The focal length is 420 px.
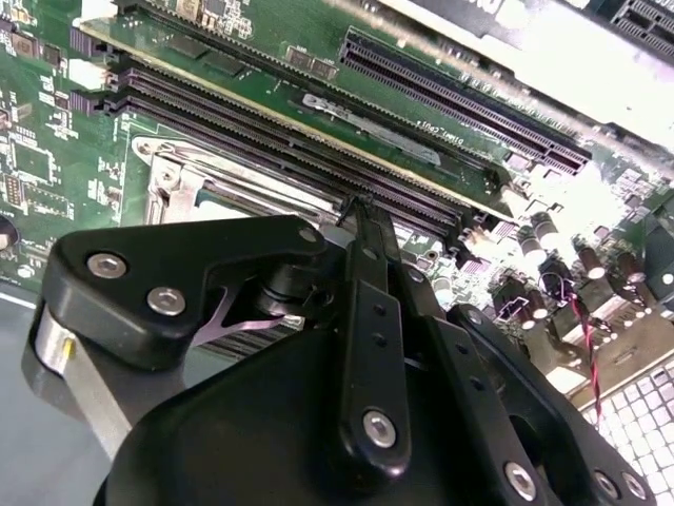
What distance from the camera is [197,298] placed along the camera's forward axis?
0.077 meters

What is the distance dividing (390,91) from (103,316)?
114 millimetres

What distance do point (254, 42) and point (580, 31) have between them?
0.103m

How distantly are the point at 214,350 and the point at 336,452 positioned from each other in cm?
19.2

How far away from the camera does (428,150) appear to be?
5.53 inches

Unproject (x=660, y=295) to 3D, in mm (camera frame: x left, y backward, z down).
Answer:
(-132, -167, 19)

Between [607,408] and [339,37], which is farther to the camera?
[607,408]

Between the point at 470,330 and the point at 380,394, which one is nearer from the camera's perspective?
the point at 380,394

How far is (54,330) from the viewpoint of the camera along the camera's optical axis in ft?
0.244

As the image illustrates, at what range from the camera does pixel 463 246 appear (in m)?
0.165

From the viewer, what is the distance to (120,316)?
6.8 cm

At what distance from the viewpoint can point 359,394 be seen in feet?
0.225

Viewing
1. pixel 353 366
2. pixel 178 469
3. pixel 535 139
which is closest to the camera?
pixel 178 469

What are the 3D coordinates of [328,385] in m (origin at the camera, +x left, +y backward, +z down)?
(0.001, -0.077, 0.025)

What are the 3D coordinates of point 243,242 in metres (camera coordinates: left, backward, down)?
(0.022, -0.099, -0.002)

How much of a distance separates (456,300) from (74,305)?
0.543ft

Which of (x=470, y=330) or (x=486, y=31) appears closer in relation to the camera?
(x=486, y=31)

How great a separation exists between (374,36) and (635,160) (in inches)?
4.06

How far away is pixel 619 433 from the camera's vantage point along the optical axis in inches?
6.34

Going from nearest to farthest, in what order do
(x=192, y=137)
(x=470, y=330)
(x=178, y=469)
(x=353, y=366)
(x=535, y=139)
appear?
1. (x=178, y=469)
2. (x=353, y=366)
3. (x=470, y=330)
4. (x=535, y=139)
5. (x=192, y=137)

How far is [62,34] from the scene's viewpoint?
0.142 meters

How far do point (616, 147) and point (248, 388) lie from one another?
149 millimetres

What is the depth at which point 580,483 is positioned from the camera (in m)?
0.079
